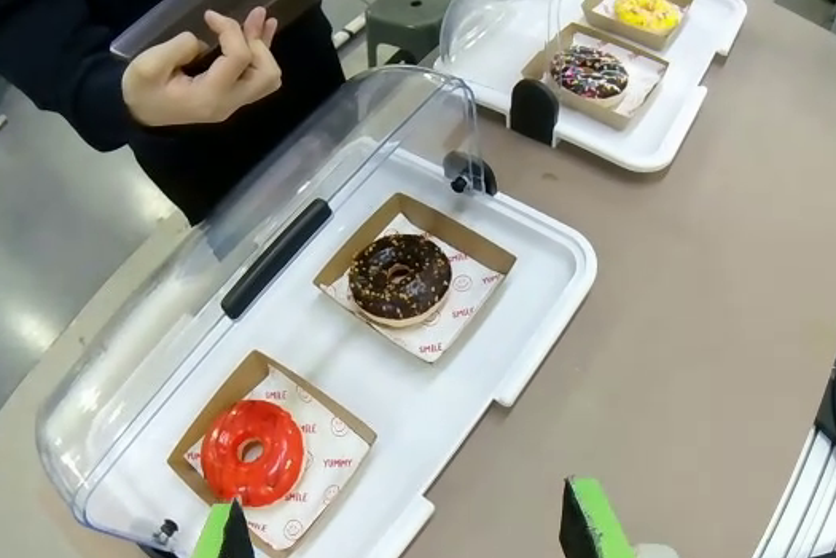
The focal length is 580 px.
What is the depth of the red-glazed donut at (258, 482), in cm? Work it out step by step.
Real size ≈ 9.0 cm
Edges: (253, 400), (253, 506)
Size in the image = 506 − 400 = 106 px
Depth = focal length × real size / size in the image = 580 × 9.0 / 106 = 49.2 cm
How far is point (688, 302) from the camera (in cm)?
49.7
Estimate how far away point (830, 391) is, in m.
0.552
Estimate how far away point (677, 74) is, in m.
0.615
